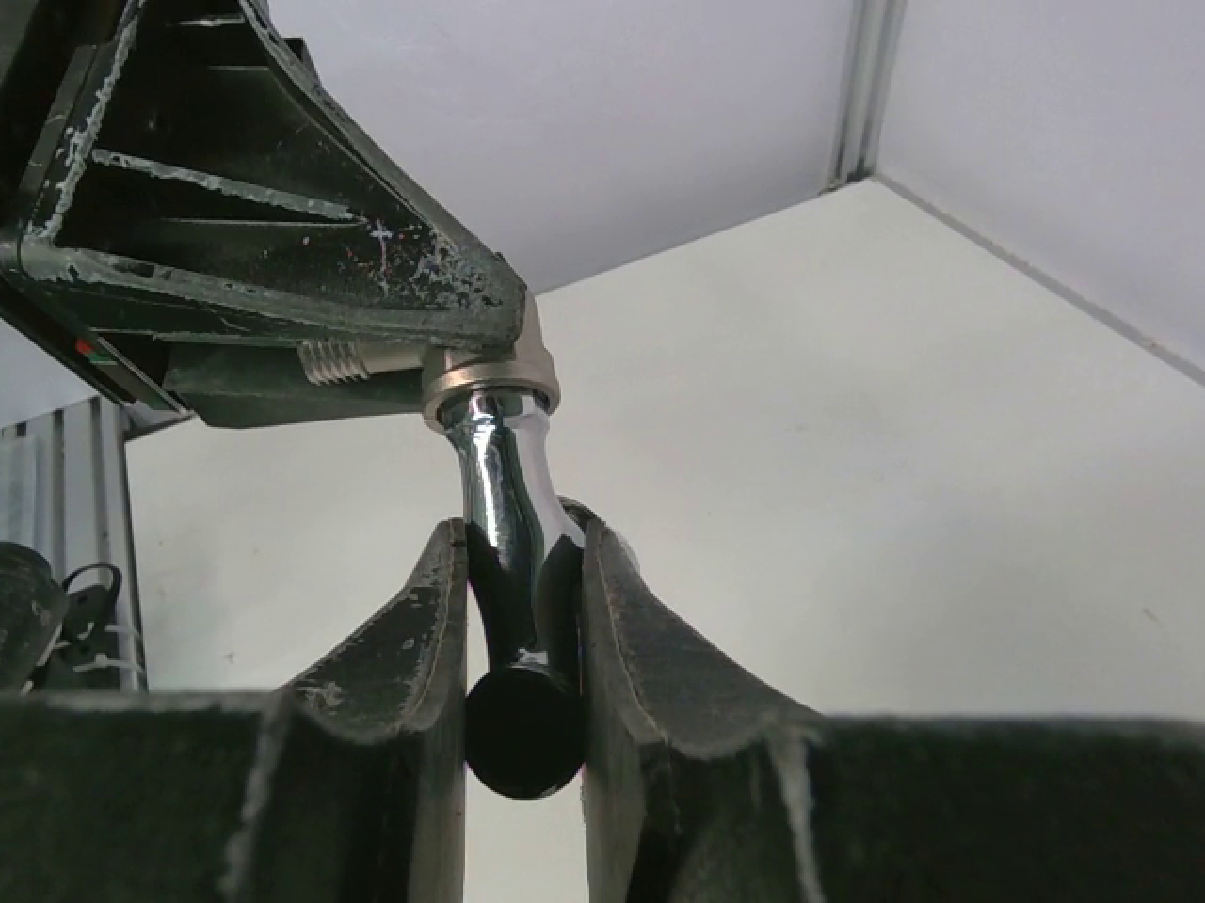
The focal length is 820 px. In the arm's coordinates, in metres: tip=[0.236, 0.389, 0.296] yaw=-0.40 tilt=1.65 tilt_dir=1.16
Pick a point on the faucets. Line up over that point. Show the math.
Faucets: at (505, 493)
Spot straight below the gripper: (532, 543)
Gap right in the image ≈ -0.001 m
Gap up in the image ≈ -0.006 m (measured parallel to the ground, though from here the point appears above the landing spot)
Image right, in the arm's axes = (cos(yaw), sin(yaw)) = (cos(-0.40), sin(-0.40)) = (0.921, -0.389)
Image up, in the arm's axes = (-sin(yaw), cos(yaw)) = (0.389, 0.921)
Move = gap right × image right + gap up × image up = -0.001 × (0.921, -0.389) + (-0.006) × (0.389, 0.921) = (-0.003, -0.005) m
Goal = tip + move = (0.236, 0.389) + (-0.003, -0.005) = (0.233, 0.384) m
Length of the move = √((-0.003)² + (-0.005)²) = 0.006 m
Lined up to begin with (within 0.02 m)? 0.006 < 0.02, so yes
